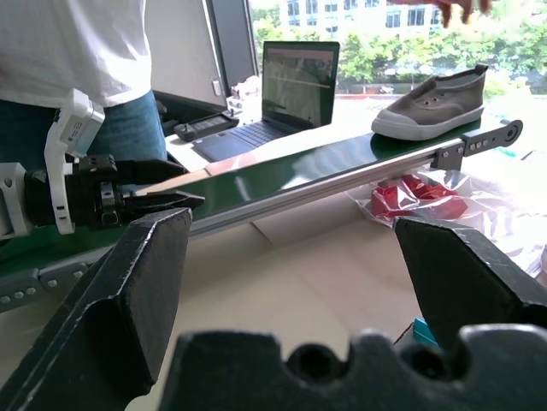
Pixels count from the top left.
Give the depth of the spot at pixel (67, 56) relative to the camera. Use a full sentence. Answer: The spot at pixel (67, 56) sits 51 centimeters from the camera.
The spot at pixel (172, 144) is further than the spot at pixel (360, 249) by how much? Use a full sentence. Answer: The depth offset of the spot at pixel (172, 144) relative to the spot at pixel (360, 249) is 53 centimeters.
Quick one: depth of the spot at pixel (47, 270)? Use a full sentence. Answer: The spot at pixel (47, 270) is at a depth of 29 centimeters.
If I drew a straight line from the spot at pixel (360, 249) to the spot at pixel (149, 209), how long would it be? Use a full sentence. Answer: The Euclidean distance from the spot at pixel (360, 249) to the spot at pixel (149, 209) measures 22 centimeters.
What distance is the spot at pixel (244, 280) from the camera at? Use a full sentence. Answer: Along the camera's viewing axis, the spot at pixel (244, 280) is 35 centimeters out.
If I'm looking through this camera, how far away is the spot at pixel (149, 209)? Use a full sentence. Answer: The depth at the spot at pixel (149, 209) is 31 centimeters.
